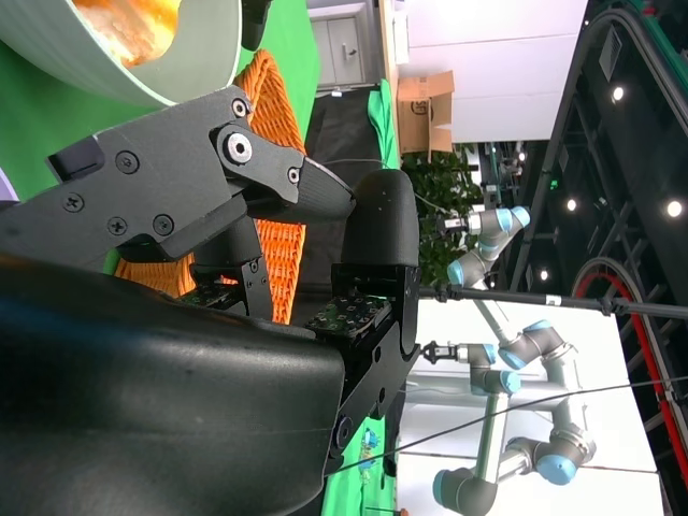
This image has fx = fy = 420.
Judging by depth only, is the spot at <305, 278> nearer to the viewer than the spot at <655, 421>? Return a boolean. true
How far from the camera would you say the spot at <549, 242> is, in m? Tell me briefly. Depth: 5.19 metres.
If I'm looking through this camera, how far away is the spot at <596, 386>, in m? Answer in a sentence. The camera is 1.89 metres from the spot at <596, 386>.
Camera-wise, the spot at <430, 270> or the spot at <556, 355>, which is closer? Tell me briefly. The spot at <556, 355>.
